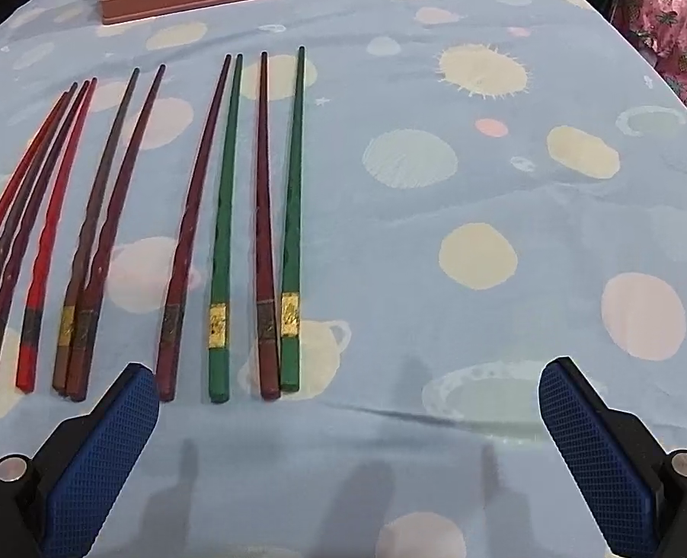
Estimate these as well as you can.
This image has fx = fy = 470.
point (464, 287) vs point (95, 180), which is further away Of point (464, 287) and point (95, 180), the one farther from the camera is point (95, 180).
How much distance separates the camera from point (322, 45)? Relative to the camera, point (322, 45) sits at a depth of 304 millimetres.
Quick check: how far is point (148, 327) from point (322, 45)? The estimated distance from point (322, 45) to point (148, 327) is 230 millimetres.
What depth would a depth sensor at the camera report for point (439, 254)? Looking through the camera, point (439, 254) is about 203 millimetres away.
Tell me how far it is between point (464, 287) and point (231, 158). The actual distance between point (464, 287) and point (231, 158) is close to 135 millimetres.
